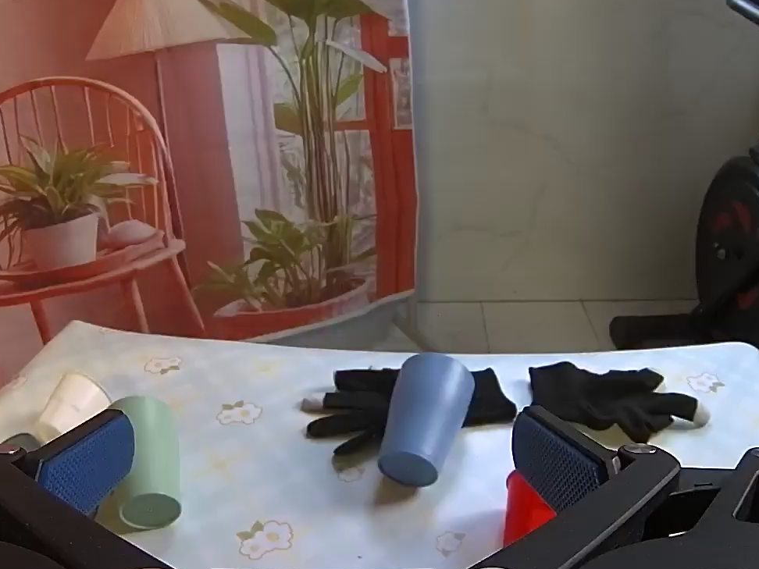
narrower than 2 centimeters, the blue cup at pixel (434,386)?
Answer:
no
Which is nearer to us in this shot, the blue cup at pixel (434,386) or the green cup at pixel (147,496)?
Answer:
the green cup
What's the spatial distance between the blue cup at pixel (434,386) and the green cup at pixel (147,496)? No need to be exact.
Answer:
25 centimeters
